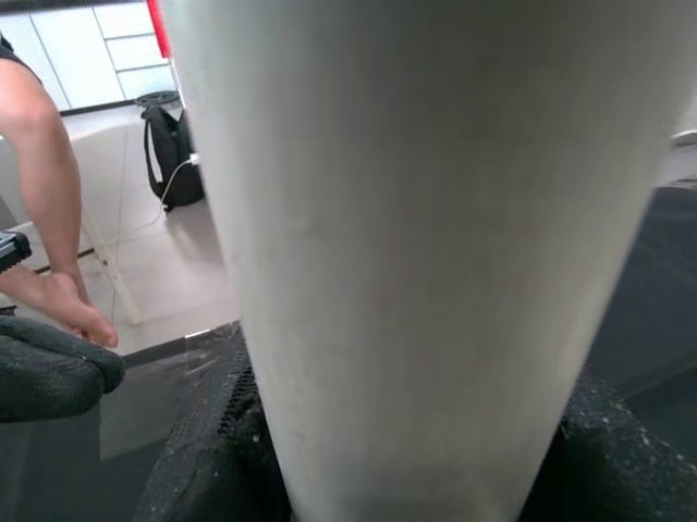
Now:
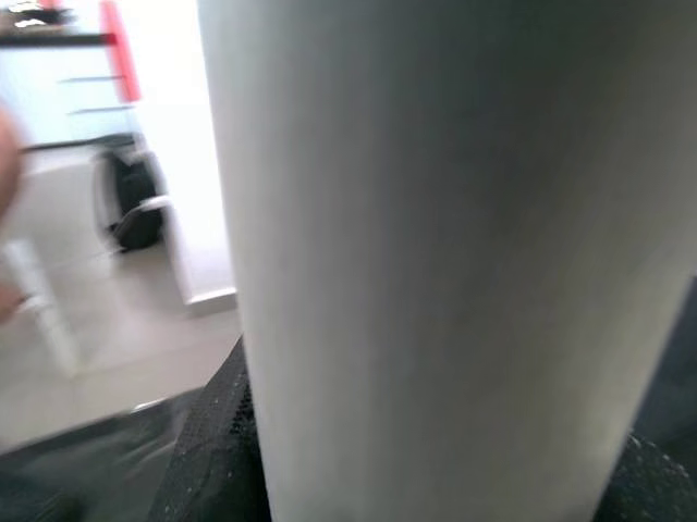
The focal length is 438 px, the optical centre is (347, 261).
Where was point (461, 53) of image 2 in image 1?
out of view
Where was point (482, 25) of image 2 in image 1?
out of view
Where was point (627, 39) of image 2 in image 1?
out of view
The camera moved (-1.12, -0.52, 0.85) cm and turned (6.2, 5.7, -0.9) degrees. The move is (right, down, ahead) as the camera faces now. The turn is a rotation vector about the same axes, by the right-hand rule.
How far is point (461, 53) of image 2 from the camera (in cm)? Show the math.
In image 1: out of view, so can't triangulate
Estimated depth ≈ 3.9 cm
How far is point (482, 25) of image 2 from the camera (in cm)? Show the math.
In image 1: out of view, so can't triangulate
Estimated depth ≈ 3.8 cm
